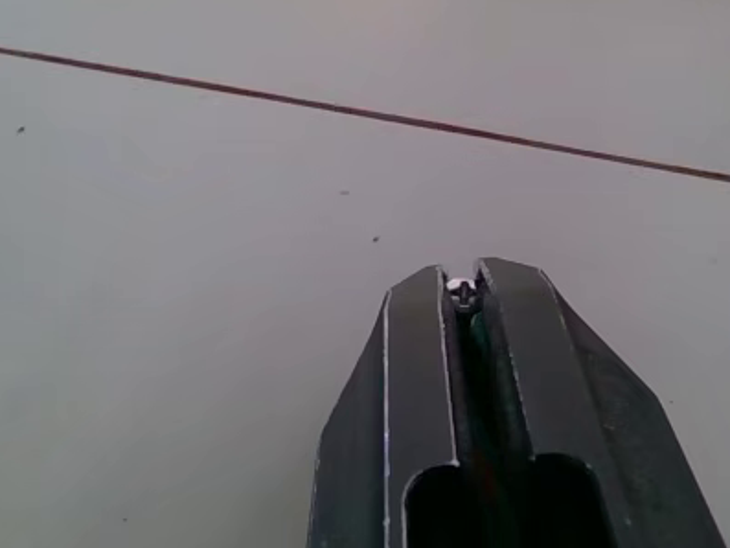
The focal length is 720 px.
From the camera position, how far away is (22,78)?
0.187 m

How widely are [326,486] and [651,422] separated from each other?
0.030 meters

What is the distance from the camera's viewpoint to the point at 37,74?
18.7 centimetres

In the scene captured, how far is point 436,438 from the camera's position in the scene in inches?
2.52

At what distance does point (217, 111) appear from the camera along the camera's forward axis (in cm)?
17.2

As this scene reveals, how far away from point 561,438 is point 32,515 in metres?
0.084

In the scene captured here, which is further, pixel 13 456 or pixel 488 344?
pixel 13 456

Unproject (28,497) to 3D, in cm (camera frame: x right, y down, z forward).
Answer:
(-5.0, 3.4, 11.0)

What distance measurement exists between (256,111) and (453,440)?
0.124m

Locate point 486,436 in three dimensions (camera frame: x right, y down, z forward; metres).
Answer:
(0.012, 0.016, 0.069)

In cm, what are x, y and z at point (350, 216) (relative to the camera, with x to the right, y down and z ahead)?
(-0.3, -1.2, 14.6)

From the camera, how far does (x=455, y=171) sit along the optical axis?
0.153m

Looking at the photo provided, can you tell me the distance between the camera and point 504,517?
0.063m

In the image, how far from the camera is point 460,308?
3.28 inches

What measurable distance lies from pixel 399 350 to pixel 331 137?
98 millimetres

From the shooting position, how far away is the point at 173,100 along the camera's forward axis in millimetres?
176

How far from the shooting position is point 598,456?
0.198 ft

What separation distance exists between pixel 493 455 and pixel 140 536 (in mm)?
61

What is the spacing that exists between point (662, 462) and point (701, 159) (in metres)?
0.108
